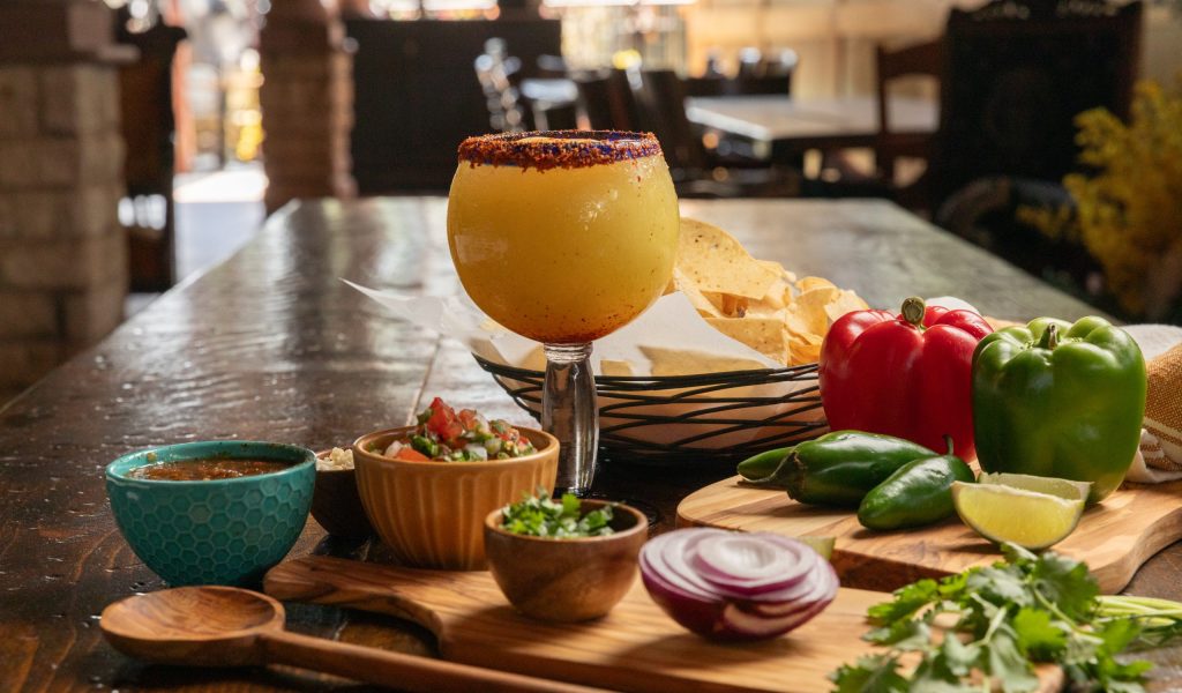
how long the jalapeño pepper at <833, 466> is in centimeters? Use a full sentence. A ruler laid along the jalapeño pepper at <833, 466> would read about 9.3 cm.
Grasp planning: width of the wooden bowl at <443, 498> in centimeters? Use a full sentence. To grasp the wooden bowl at <443, 498>, the gripper must open about 8.7 cm.
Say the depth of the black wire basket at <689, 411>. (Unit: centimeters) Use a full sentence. The camera depth at the black wire basket at <689, 411> is 110.7 cm.
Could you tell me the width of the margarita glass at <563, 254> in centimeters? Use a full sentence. To grasp the margarita glass at <563, 254>, the gripper must open about 11.2 cm.
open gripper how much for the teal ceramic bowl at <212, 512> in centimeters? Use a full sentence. The true width of the teal ceramic bowl at <212, 512> is 8.7 cm.
